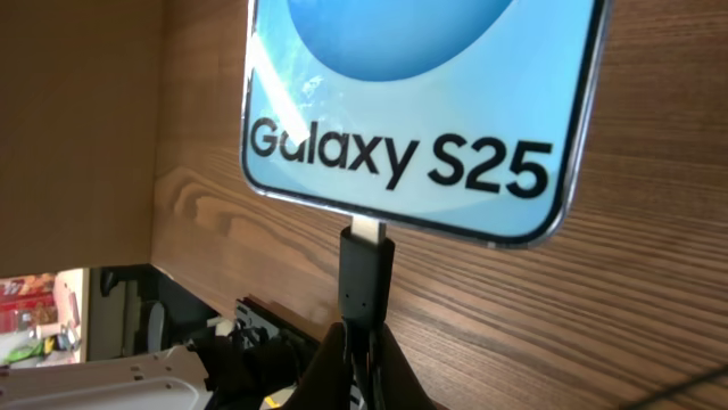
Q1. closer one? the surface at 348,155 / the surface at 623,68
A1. The surface at 348,155.

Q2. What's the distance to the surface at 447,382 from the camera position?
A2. 0.365 meters.

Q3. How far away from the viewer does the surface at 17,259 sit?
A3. 0.676 meters.

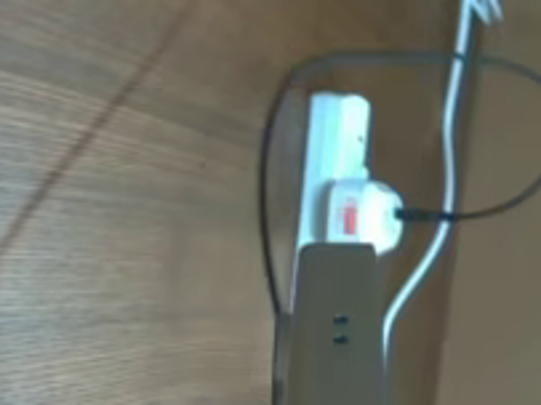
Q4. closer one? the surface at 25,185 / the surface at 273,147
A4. The surface at 25,185.

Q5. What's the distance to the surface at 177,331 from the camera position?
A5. 0.458 meters.

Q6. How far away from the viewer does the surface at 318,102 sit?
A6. 0.582 meters.

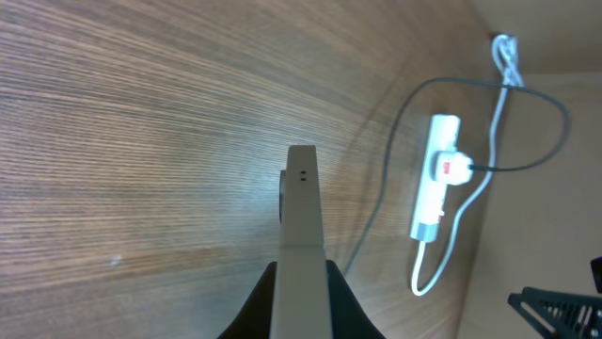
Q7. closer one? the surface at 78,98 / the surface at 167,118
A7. The surface at 78,98.

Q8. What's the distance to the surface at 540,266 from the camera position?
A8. 0.698 meters.

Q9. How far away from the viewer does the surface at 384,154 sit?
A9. 0.396 meters.

